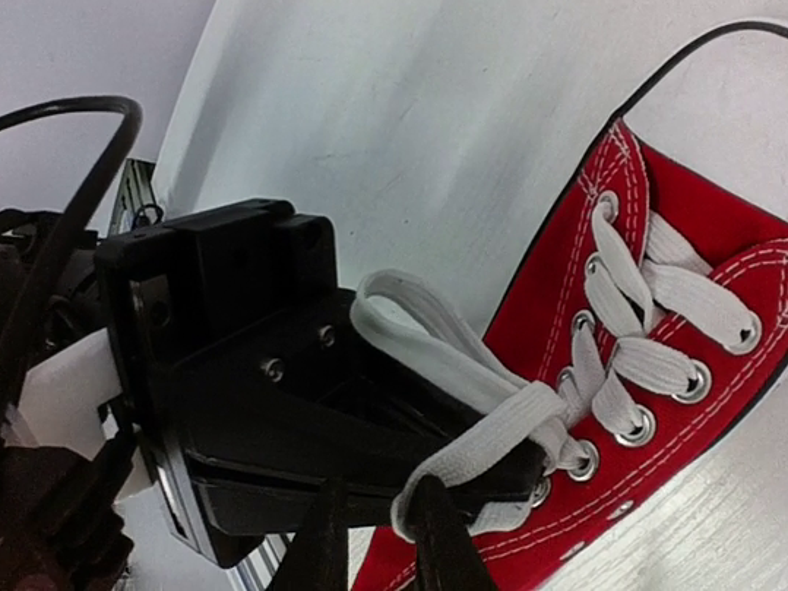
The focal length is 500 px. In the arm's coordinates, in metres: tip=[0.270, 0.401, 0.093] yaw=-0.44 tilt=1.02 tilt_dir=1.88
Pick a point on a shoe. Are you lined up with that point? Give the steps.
Shoe: at (687, 272)
Where the gripper would land if lowered vertically: (393, 493)
Offset right in the picture ≈ 0.048 m
Offset up in the picture ≈ 0.045 m
Picture right, in the arm's axes = (cos(yaw), sin(yaw)) = (cos(-0.44), sin(-0.44)) = (0.905, -0.426)
Picture up, in the arm's axes = (-sin(yaw), cos(yaw)) = (0.426, 0.905)
Move = offset right × picture right + offset up × picture up = 0.048 × (0.905, -0.426) + 0.045 × (0.426, 0.905) = (0.063, 0.020) m
Goal = tip + move = (0.270, 0.401) + (0.063, 0.020) = (0.333, 0.421) m
Length of the move = √(0.063² + 0.020²) = 0.066 m
Lined up (within 0.02 m)? 0.066 ≥ 0.02, so no
